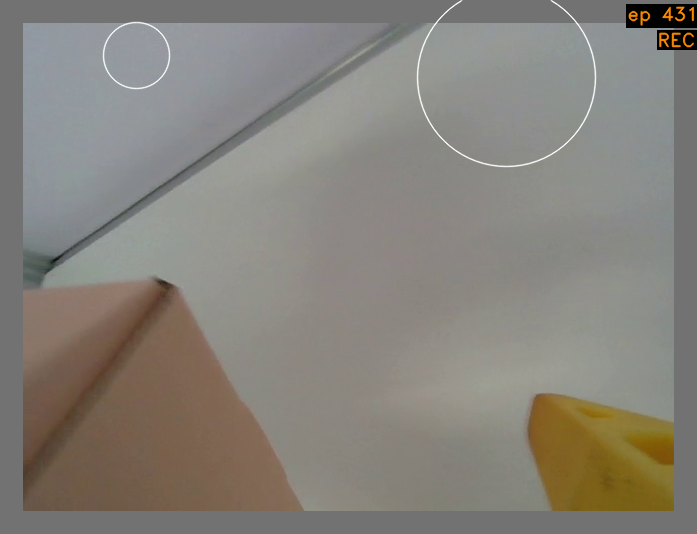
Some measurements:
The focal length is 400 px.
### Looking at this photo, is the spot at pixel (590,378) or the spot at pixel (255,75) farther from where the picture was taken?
the spot at pixel (255,75)

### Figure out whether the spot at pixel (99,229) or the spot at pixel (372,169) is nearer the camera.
the spot at pixel (372,169)

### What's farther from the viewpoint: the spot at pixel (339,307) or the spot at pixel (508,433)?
the spot at pixel (339,307)

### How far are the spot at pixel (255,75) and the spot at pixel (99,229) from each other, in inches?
12.9 inches

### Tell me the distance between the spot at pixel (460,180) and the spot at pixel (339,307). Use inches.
4.2 inches

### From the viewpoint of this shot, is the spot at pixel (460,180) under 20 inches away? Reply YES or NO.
YES

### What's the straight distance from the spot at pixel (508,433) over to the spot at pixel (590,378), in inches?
1.7 inches

